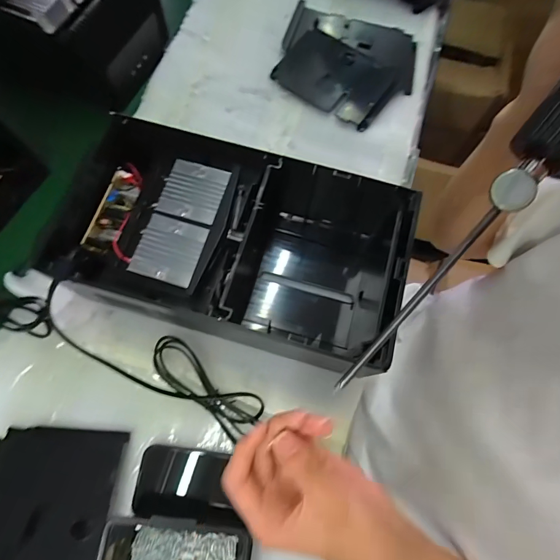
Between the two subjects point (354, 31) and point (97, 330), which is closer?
point (97, 330)

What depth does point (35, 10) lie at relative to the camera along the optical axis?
0.493m

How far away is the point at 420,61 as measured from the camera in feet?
2.331

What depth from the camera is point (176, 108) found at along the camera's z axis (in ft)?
1.927

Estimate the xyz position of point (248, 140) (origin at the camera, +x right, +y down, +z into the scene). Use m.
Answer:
(-0.050, -0.220, 0.574)

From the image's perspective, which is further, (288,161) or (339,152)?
(339,152)

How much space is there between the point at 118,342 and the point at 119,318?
3.0 cm

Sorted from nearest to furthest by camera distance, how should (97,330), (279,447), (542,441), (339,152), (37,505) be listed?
1. (279,447)
2. (542,441)
3. (37,505)
4. (97,330)
5. (339,152)

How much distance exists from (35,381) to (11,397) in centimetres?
3.0

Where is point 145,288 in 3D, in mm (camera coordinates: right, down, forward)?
(-135, 9, 366)

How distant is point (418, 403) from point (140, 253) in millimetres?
365

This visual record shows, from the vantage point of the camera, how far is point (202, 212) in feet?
1.276

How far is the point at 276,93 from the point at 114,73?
255mm

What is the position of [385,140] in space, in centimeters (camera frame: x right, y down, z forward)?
(17.2, -22.6, 59.4)

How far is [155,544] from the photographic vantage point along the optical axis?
14.86 inches

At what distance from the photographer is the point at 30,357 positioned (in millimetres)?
445

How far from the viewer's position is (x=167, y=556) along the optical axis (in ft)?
1.233

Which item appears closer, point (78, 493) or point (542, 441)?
point (542, 441)

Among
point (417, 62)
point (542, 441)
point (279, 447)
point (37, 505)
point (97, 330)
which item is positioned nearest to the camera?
point (279, 447)

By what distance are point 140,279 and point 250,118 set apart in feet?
1.143

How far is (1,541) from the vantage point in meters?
0.356

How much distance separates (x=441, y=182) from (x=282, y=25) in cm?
68.0

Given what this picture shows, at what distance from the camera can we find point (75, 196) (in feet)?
1.362
